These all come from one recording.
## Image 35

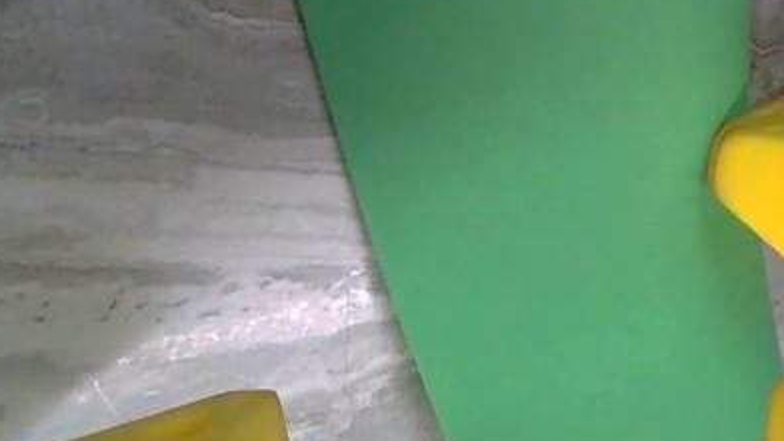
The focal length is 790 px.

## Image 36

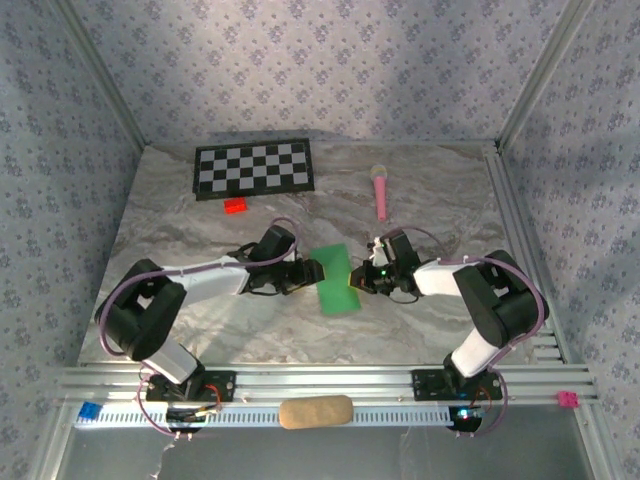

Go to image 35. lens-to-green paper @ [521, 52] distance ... 13.7 cm
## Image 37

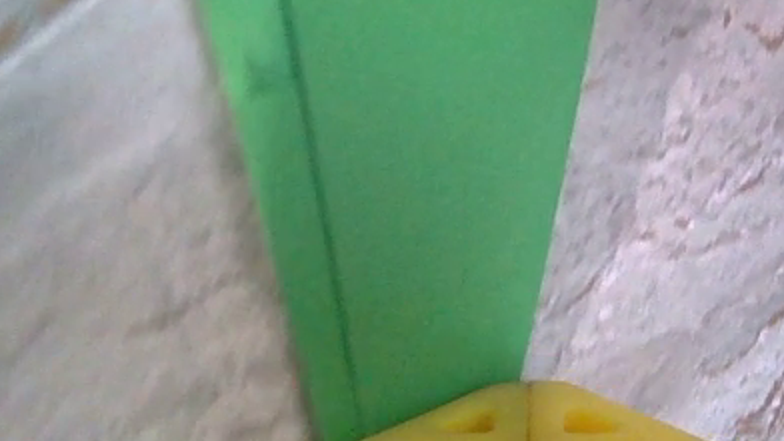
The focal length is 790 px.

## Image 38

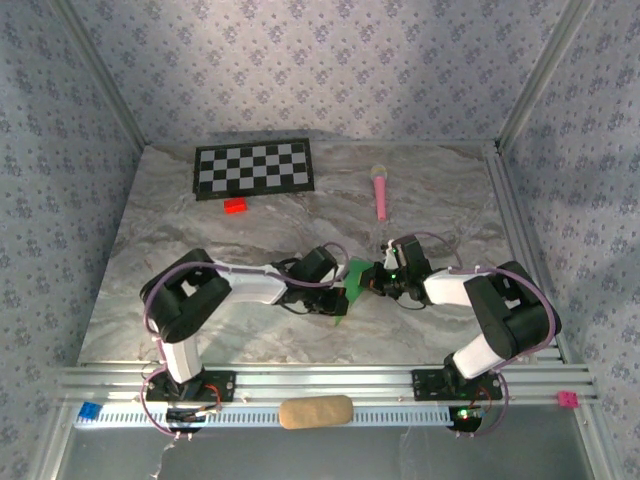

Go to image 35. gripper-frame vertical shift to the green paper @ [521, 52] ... Up by 2.5 cm
